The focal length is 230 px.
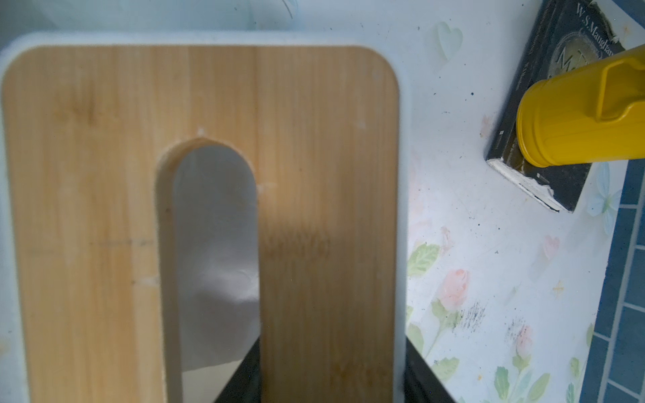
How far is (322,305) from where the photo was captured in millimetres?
63

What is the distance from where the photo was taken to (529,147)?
25.0cm

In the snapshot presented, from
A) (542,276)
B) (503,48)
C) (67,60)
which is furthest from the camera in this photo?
(542,276)

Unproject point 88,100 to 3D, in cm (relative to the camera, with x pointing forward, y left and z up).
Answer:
(6.4, 6.7, 2.8)

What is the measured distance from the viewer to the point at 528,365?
323 mm

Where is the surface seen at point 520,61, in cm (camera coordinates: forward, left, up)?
(27.6, -23.7, 16.6)

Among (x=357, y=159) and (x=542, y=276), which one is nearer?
(x=357, y=159)

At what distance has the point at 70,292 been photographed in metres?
0.067

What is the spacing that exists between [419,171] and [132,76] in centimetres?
23.7

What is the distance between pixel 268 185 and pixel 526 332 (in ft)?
1.396

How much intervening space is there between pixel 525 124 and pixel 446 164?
9.2 cm

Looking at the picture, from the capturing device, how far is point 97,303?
68 millimetres

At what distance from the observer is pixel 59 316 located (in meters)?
0.068

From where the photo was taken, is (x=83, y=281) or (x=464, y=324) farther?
(x=464, y=324)

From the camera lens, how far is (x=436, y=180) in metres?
0.251

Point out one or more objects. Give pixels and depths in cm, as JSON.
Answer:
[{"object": "wooden lid", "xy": [87, 175], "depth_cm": 6.5}]

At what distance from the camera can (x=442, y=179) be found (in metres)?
0.253

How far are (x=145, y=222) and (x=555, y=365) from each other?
0.537 metres
